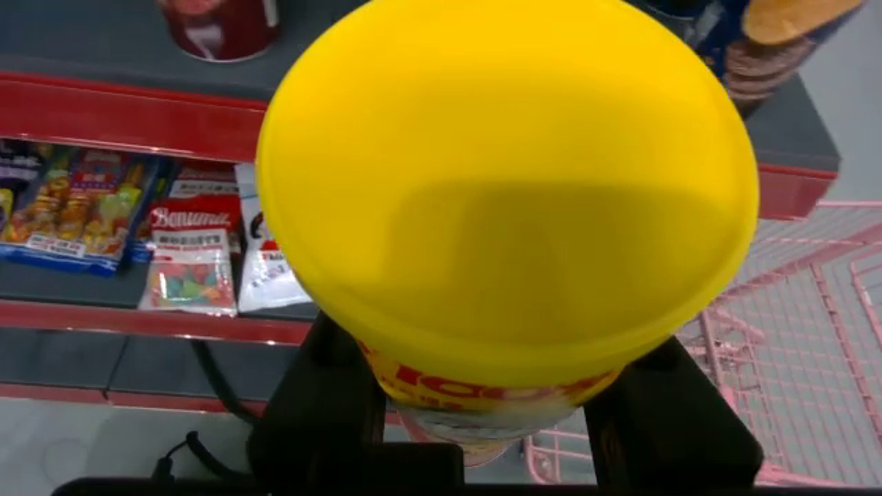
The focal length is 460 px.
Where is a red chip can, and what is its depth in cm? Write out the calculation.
Pixel: (225, 29)
Edge pixels: (170, 31), (277, 31)
Size in the image = 277 - 170 = 107 px
Physical size ~ 5.9 cm
Depth = focal length * physical size / size in the image = 460 * 5.9 / 107 = 25.4 cm
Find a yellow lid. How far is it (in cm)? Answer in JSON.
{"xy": [506, 166], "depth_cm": 6.5}
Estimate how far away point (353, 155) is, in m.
0.07
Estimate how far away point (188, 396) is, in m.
0.93
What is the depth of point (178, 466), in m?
0.93
